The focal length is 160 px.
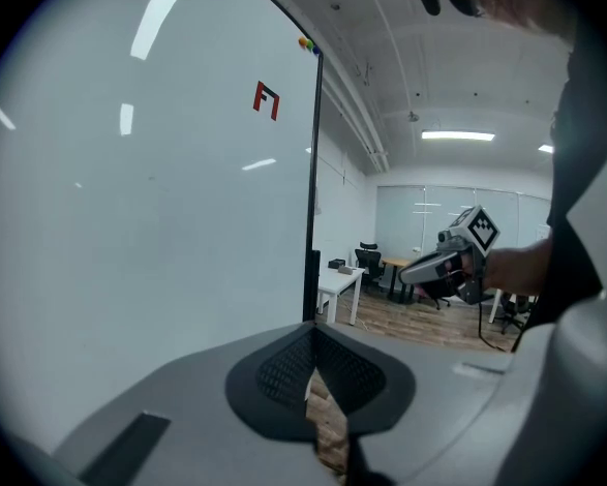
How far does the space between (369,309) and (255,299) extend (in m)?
2.56

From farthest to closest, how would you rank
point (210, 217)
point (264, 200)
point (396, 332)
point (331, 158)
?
point (331, 158) > point (396, 332) > point (264, 200) > point (210, 217)

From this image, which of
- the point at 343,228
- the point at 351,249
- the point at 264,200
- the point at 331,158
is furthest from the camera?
the point at 351,249

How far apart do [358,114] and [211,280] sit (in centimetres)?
259.5

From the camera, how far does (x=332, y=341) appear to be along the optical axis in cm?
8.4

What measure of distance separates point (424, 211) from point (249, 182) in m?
3.87

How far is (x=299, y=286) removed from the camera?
0.32 meters

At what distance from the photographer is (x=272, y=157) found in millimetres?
224

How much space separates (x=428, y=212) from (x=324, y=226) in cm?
258.1

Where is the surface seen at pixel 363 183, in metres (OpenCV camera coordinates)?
(1.370, -1.376, 3.331)

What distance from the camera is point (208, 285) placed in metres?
0.17

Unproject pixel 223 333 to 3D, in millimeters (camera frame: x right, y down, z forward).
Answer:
(-109, 122, 182)

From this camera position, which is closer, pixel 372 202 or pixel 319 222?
pixel 319 222

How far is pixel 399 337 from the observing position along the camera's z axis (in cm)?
156.4

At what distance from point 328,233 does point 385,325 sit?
5.068 feet

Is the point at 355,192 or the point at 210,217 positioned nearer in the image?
the point at 210,217

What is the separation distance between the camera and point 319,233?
2055 millimetres

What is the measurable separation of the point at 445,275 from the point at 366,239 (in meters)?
3.32

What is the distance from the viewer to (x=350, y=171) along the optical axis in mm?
2759

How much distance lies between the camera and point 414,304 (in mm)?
2403

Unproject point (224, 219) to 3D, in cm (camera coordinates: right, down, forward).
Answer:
(-9.5, -2.8, 17.7)

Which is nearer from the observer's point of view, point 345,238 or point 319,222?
point 319,222

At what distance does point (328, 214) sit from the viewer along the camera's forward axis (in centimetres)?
221.7
